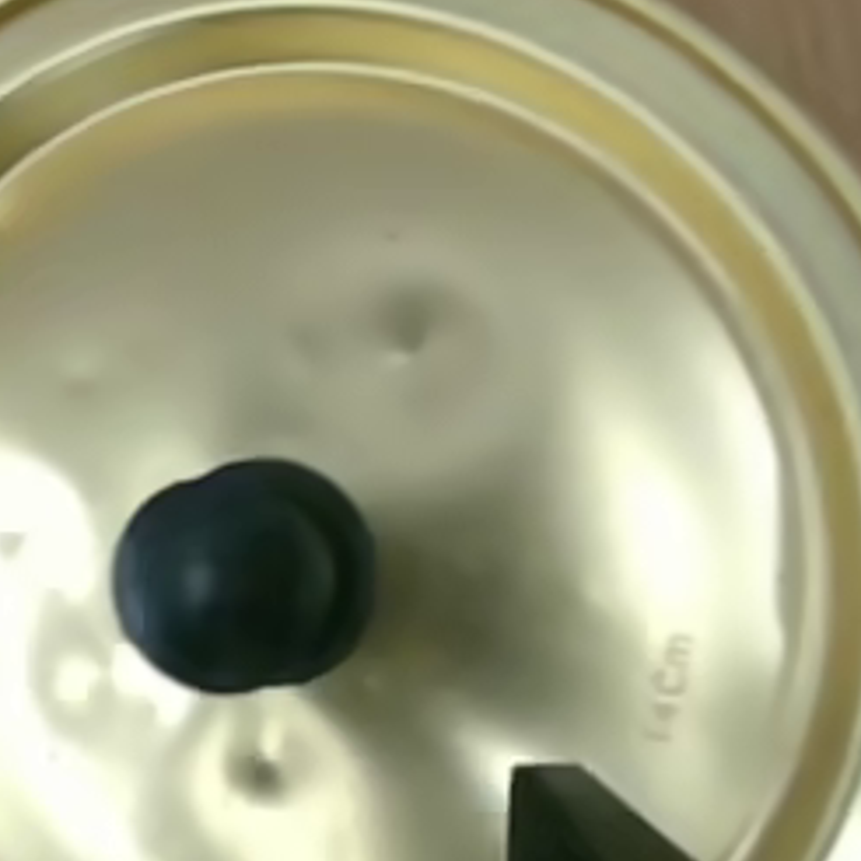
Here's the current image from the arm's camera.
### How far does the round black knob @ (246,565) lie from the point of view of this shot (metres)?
Approx. 0.146 m

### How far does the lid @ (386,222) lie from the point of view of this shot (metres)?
Approx. 0.172 m

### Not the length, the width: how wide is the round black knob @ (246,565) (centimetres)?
Approx. 3.0 cm

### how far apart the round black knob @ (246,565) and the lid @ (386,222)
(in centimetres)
Approx. 5.1 cm

